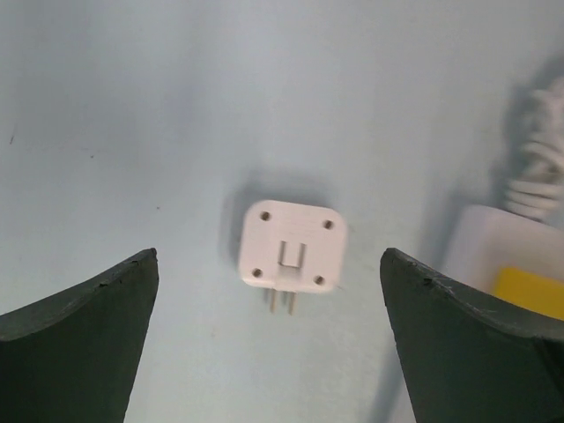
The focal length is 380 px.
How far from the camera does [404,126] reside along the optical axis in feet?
0.84

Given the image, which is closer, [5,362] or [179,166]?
[5,362]

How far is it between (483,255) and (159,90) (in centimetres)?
22.6

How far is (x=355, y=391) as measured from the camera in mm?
269

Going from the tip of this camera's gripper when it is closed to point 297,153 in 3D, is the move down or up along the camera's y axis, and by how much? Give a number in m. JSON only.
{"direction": "up", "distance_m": 0.057}

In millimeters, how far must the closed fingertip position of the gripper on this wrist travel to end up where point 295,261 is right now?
90

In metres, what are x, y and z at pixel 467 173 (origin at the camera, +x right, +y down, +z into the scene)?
(0.128, -0.026, 0.264)

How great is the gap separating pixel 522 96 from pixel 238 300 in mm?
239

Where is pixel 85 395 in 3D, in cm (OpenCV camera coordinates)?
(-4.8, 4.4, 9.0)

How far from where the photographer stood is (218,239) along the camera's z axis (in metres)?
0.25

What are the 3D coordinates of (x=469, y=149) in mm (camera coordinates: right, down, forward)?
(129, -43, 263)

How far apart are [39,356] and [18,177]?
200 mm

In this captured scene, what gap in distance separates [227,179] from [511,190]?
0.622ft

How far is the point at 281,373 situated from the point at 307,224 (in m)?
0.11

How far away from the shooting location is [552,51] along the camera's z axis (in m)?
0.26

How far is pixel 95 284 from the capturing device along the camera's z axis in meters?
0.10

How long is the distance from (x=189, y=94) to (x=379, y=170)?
0.13m

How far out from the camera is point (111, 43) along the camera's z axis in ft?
0.75

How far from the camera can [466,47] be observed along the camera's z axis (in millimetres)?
256

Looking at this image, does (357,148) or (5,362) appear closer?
(5,362)

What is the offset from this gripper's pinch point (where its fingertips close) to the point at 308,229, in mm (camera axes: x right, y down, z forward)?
(22, -8, 87)

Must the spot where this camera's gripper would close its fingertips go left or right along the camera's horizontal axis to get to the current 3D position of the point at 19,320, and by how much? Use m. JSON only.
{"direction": "left", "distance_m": 0.051}

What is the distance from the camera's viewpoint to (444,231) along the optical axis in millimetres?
266

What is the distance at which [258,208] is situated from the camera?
23.1 cm

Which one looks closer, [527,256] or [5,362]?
[5,362]
